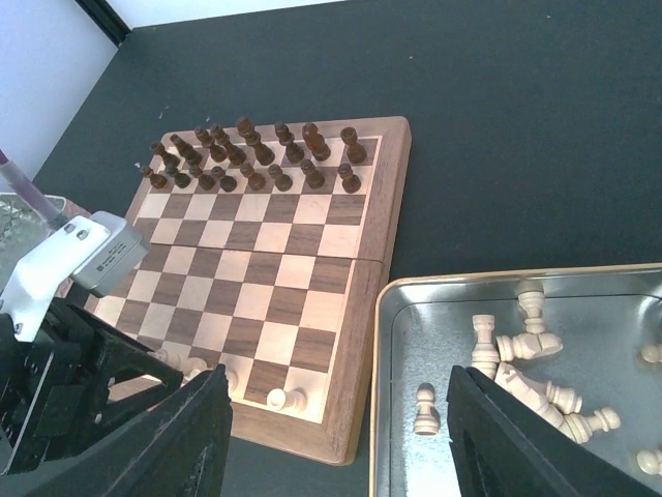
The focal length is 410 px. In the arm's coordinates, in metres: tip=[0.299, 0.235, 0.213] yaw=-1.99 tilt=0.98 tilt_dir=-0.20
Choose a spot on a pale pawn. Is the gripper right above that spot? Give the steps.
Pale pawn: at (426, 425)
Where the gripper would land: (432, 439)
Error right in the picture: about -0.002 m
Error up in the picture: about 0.007 m
Picture right, in the arm's axes = (cos(yaw), sin(yaw)) = (cos(-1.99), sin(-1.99)) = (-0.407, -0.913)
Picture up, in the arm's axes = (-sin(yaw), cos(yaw)) = (0.913, -0.407)
Move = error right * picture right + error up * picture up = -0.002 * (-0.407, -0.913) + 0.007 * (0.913, -0.407) = (0.007, -0.001) m
New position = tip + move = (0.299, 0.235) + (0.007, -0.001) = (0.306, 0.234) m
Length of the move = sqrt(0.007^2 + (-0.001)^2) = 0.007 m
Lined up (within 0.02 m)? 0.007 < 0.02, so yes
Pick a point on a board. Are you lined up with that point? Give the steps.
Board: at (261, 282)
Where the gripper would land: (432, 439)
Error right in the picture: about -0.124 m
Error up in the picture: about 0.118 m
Picture right, in the arm's axes = (cos(yaw), sin(yaw)) = (cos(-1.99), sin(-1.99)) = (-0.407, -0.913)
Picture up, in the arm's axes = (-sin(yaw), cos(yaw)) = (0.913, -0.407)
Move = error right * picture right + error up * picture up = -0.124 * (-0.407, -0.913) + 0.118 * (0.913, -0.407) = (0.158, 0.065) m
New position = tip + move = (0.299, 0.235) + (0.158, 0.065) = (0.457, 0.300) m
Length of the move = sqrt(0.158^2 + 0.065^2) = 0.171 m
Lined up (within 0.02 m)? 0.171 >= 0.02, so no
